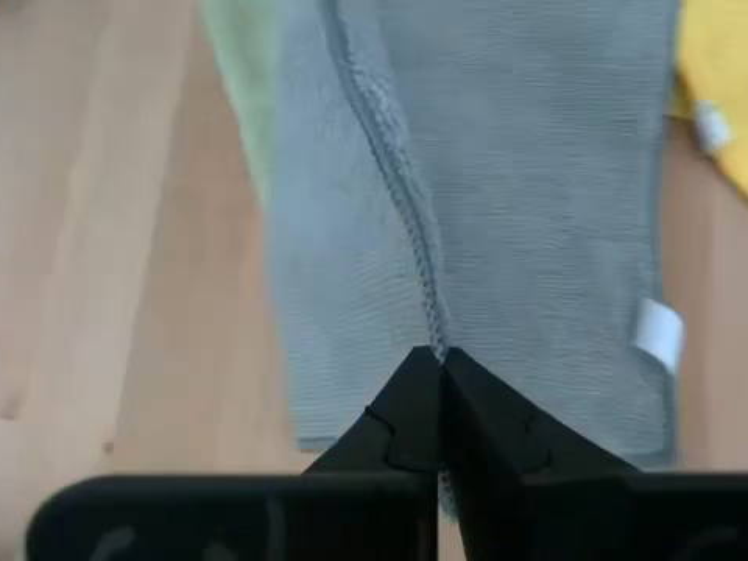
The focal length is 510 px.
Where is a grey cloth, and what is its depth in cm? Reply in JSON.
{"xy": [504, 92], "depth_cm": 23.1}
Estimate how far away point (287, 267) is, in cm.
22.9
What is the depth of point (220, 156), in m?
0.245
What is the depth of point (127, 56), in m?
0.258
